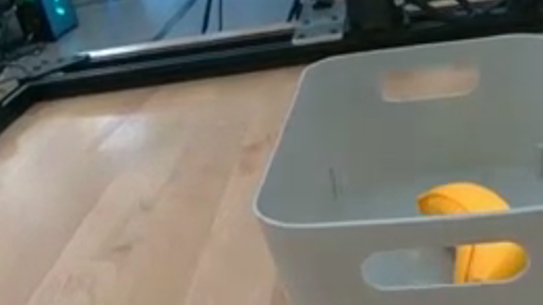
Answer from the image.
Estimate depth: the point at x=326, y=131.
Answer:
About 40.6 centimeters
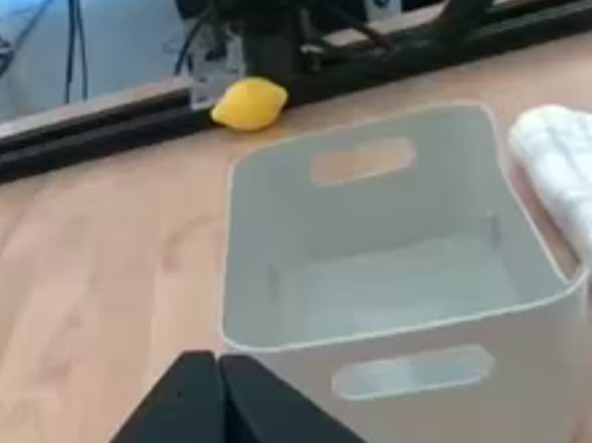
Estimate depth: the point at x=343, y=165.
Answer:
About 54.5 centimeters
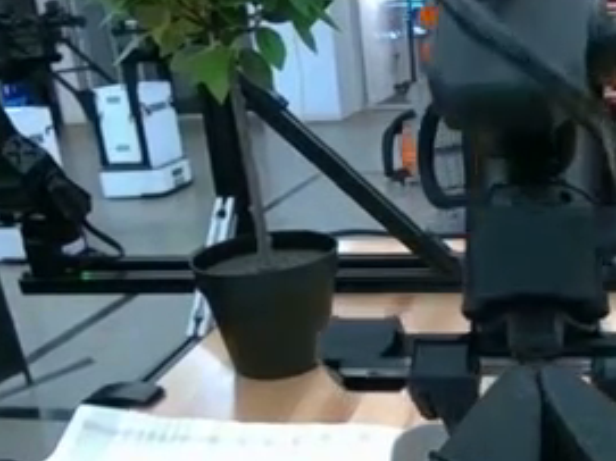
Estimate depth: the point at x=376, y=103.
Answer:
About 514.3 centimeters
